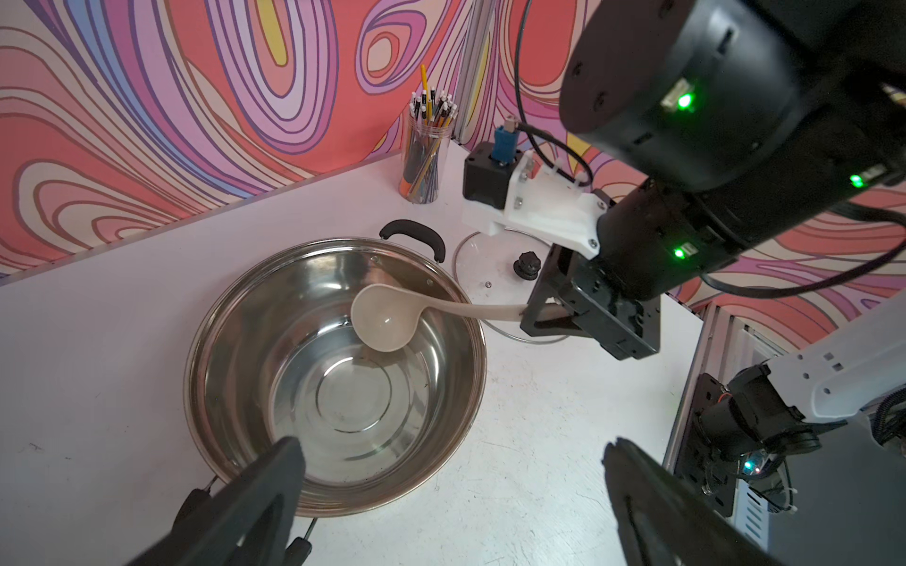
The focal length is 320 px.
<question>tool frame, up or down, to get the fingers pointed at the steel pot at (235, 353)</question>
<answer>down</answer>
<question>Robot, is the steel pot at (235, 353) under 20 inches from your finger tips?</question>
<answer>yes</answer>
